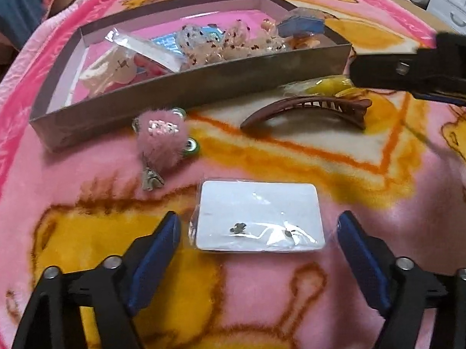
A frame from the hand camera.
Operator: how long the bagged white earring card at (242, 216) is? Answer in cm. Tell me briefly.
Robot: A ruler laid along the bagged white earring card at (242, 216) would read about 6.6 cm.
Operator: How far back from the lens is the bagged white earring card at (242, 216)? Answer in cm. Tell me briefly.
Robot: The distance from the camera to the bagged white earring card at (242, 216) is 11.8 cm.
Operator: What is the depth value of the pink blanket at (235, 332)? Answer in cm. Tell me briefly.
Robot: The distance from the camera to the pink blanket at (235, 332) is 9.1 cm.
